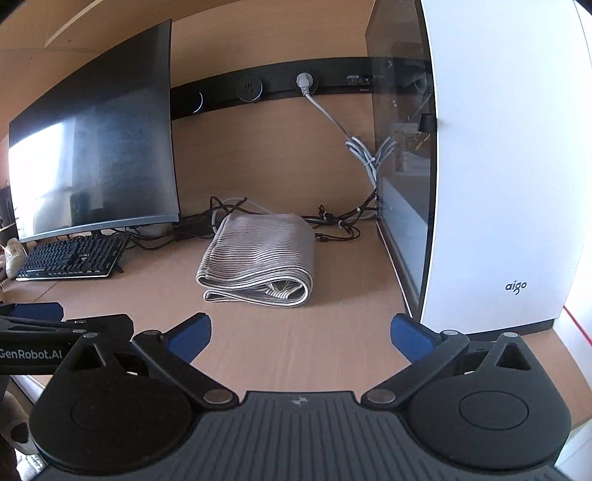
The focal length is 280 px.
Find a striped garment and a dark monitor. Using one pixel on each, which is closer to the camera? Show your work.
Striped garment: at (258, 259), depth ≈ 37.2 cm
Dark monitor: at (91, 149), depth ≈ 44.1 cm
Compare the depths: 37.2 < 44.1
Closer: striped garment
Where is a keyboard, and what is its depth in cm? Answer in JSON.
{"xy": [83, 256], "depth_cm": 49.0}
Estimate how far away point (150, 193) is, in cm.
45.7
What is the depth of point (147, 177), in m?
0.447
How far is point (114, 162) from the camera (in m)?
0.446
